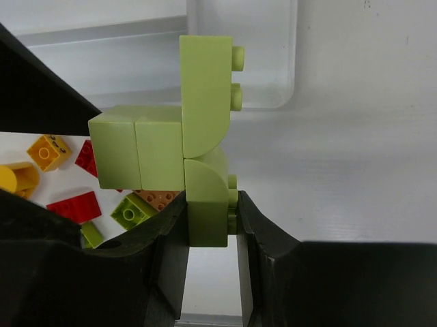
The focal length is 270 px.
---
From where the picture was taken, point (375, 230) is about 28 centimeters away.
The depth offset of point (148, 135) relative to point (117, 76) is -19 centimeters.
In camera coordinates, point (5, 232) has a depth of 8 centimeters.
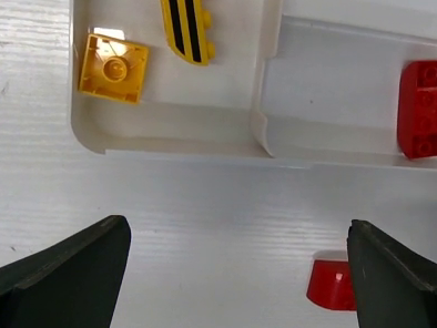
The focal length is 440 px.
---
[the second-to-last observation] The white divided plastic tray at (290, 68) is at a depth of 27 centimeters.
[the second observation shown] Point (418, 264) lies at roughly 10 centimeters from the camera.
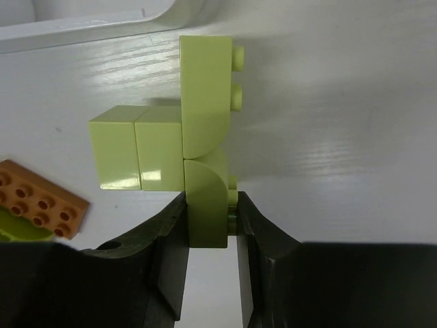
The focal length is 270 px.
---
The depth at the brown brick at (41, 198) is 18 centimeters.
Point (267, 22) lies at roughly 13 centimeters from the camera.
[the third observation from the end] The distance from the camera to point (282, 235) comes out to 8 centimeters.
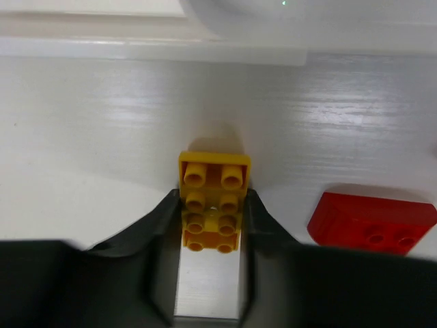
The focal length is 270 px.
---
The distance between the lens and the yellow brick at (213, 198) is 13 centimeters.
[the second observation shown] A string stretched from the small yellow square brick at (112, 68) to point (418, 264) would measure 20 centimeters.
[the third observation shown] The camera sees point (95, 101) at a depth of 16 centimeters.
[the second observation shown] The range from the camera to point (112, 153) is 24 centimeters.
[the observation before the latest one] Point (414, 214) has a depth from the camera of 16 centimeters.
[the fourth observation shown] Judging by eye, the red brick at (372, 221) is 13 centimeters from the camera.
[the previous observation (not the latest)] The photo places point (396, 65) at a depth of 13 centimeters.
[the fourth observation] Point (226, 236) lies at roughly 15 centimeters from the camera.
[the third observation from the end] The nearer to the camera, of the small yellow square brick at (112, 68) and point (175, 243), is the small yellow square brick at (112, 68).
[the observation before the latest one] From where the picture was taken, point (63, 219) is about 18 centimeters away.
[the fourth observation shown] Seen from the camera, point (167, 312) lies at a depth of 11 centimeters.
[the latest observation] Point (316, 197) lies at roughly 15 centimeters from the camera.
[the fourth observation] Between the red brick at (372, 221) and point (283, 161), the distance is 5 centimeters.
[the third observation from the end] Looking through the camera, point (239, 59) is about 27 centimeters away.
